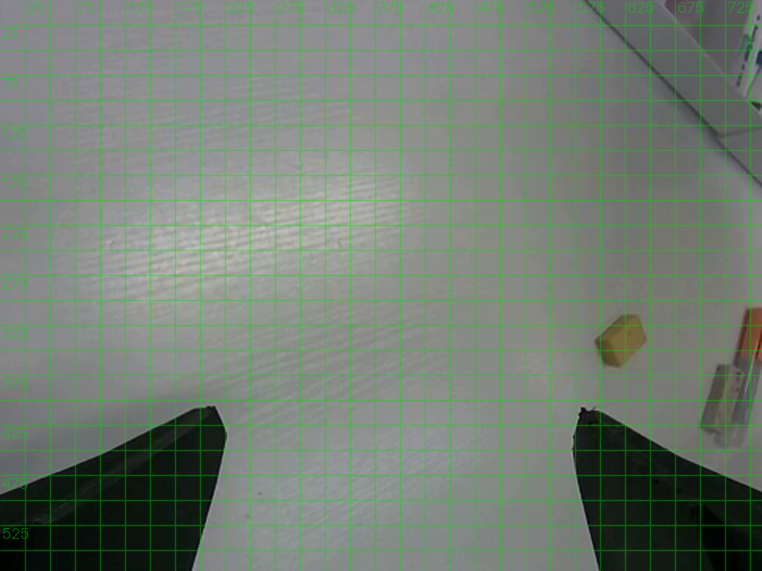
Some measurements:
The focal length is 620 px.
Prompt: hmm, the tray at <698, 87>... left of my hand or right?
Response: right

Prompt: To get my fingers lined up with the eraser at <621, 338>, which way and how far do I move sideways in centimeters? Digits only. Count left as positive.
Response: -14.2

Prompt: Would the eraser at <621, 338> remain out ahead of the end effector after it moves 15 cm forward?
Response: Yes.

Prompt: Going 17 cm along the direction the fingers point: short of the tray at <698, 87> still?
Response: Yes.

